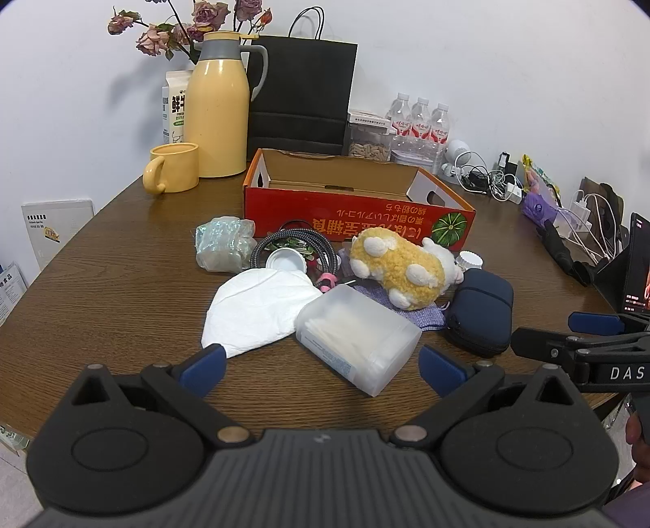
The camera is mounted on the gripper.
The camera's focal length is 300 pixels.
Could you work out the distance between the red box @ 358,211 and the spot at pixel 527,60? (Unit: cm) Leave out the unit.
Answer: 93.3
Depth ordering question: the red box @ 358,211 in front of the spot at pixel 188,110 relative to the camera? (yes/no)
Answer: Yes.
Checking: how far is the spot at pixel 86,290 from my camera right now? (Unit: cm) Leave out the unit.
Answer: 26.4
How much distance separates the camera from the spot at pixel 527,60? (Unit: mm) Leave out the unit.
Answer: 649
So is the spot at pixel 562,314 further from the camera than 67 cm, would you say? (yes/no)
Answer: No.
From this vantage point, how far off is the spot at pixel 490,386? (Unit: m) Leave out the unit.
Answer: 0.077
